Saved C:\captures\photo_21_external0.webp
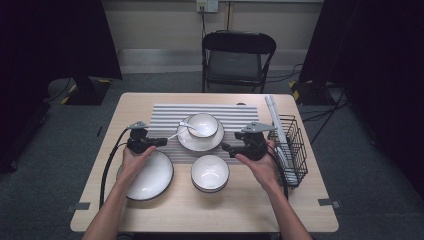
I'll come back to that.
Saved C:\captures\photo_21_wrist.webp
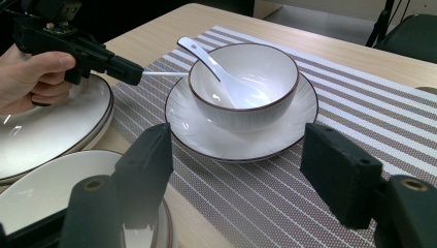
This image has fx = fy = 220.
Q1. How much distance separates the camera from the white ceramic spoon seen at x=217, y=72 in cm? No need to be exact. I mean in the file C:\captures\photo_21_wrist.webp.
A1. Depth: 26 centimetres.

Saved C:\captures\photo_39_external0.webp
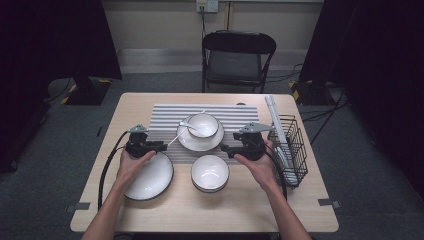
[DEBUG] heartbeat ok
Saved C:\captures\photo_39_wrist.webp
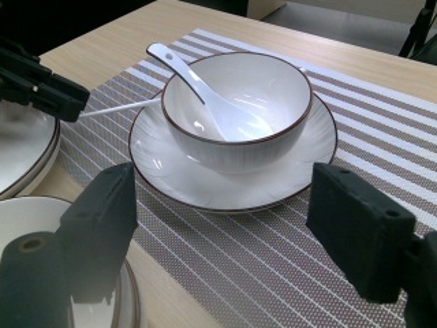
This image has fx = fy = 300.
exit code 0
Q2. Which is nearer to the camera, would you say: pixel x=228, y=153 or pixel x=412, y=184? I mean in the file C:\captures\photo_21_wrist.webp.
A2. The closer one is pixel x=412, y=184.

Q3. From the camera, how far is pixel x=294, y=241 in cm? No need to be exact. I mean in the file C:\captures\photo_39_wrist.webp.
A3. I'd say 22 centimetres.

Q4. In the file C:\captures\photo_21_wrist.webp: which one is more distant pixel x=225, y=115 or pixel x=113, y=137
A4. Pixel x=113, y=137.

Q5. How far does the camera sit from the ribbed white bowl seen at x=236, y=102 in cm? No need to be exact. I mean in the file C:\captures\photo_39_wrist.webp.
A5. About 27 centimetres from the camera.

